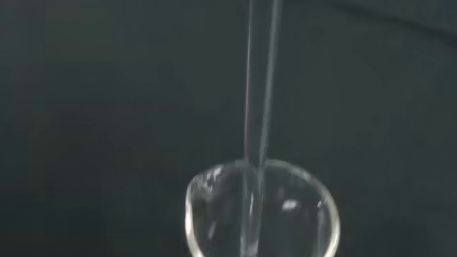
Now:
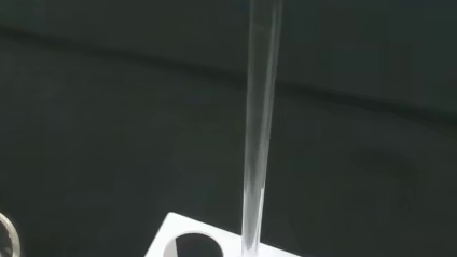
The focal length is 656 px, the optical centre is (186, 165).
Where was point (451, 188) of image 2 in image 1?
out of view
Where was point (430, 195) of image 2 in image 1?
out of view
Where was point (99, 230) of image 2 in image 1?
[355, 209]
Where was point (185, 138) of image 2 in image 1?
[450, 120]
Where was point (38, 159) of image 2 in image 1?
[282, 121]
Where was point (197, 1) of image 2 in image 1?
out of view
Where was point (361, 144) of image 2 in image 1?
out of view
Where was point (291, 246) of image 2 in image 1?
out of view
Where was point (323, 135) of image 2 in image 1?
out of view
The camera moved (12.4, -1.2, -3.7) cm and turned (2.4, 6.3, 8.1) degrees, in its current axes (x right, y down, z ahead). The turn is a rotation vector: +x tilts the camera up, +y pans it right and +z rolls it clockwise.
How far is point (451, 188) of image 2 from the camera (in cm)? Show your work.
Match in image 1: out of view, so can't triangulate
Estimated depth ≈ 46.5 cm
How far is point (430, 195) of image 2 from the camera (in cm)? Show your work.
Match in image 1: out of view, so can't triangulate
Estimated depth ≈ 46.2 cm
